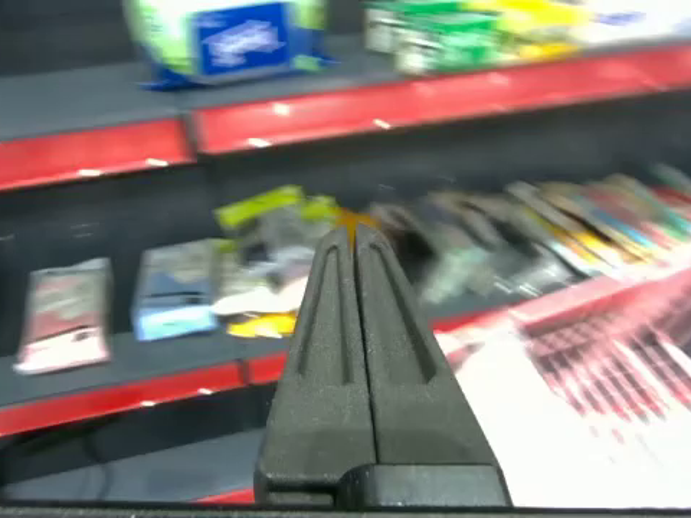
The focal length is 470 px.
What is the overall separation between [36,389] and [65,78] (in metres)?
0.484

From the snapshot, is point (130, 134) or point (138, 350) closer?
point (130, 134)

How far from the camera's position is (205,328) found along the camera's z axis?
2.502 ft

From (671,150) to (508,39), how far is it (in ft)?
2.746

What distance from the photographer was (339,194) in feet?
3.129

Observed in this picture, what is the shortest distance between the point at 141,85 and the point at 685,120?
1128 mm

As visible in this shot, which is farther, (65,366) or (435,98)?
(65,366)

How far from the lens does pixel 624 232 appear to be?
2.901 ft

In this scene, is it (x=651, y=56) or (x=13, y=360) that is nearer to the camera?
(x=651, y=56)

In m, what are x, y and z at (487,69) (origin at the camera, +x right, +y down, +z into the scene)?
(0.148, -0.199, 0.509)

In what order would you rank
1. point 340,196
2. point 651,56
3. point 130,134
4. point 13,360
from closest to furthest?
point 130,134 → point 651,56 → point 13,360 → point 340,196

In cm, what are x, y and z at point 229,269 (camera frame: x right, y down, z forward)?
(-20.3, 2.0, 81.7)

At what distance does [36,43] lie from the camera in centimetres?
55.9

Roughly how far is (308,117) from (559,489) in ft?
1.293

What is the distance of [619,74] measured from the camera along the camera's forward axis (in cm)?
56.0

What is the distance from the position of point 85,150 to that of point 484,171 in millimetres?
803

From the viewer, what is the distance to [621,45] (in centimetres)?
54.7

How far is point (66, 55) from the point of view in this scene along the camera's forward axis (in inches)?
20.88

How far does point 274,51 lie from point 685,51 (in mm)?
476

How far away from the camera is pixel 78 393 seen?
698 millimetres

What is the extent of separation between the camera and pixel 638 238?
2.877ft

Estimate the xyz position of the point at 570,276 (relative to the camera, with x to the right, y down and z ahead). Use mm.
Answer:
(385, 32, 841)

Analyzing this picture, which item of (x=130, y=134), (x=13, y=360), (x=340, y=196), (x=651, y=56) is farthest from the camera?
(x=340, y=196)
